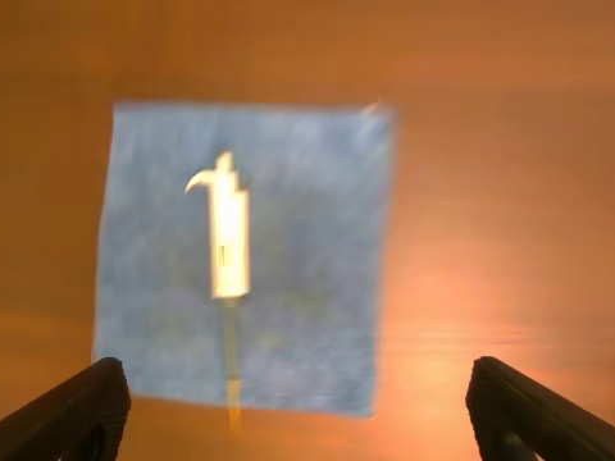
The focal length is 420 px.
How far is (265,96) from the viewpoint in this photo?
1.424 feet

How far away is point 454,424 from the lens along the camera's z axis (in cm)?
41.4

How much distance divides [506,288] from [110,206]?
41.5 centimetres

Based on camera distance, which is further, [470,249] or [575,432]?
[470,249]

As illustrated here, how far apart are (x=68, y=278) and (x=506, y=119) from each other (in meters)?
0.485

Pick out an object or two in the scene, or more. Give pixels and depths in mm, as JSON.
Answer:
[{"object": "pipette", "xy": [227, 241], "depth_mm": 418}, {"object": "cloth", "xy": [309, 256], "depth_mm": 423}]

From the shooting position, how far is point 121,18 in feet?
1.454

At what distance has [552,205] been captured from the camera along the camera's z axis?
1.382 feet

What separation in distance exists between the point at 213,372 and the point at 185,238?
141mm

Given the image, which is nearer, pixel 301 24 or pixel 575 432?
pixel 575 432

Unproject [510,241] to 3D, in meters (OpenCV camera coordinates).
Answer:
(0.201, 0.011, 0.421)

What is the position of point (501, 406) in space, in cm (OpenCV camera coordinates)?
(3.6, 3.3, 7.9)

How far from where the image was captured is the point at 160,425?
42.2 cm

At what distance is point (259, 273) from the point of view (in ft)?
1.392

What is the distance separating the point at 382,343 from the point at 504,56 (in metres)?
0.315

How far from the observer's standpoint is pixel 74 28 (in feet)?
1.459

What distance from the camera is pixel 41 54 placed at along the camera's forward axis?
44.4 cm

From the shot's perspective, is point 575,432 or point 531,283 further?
point 531,283
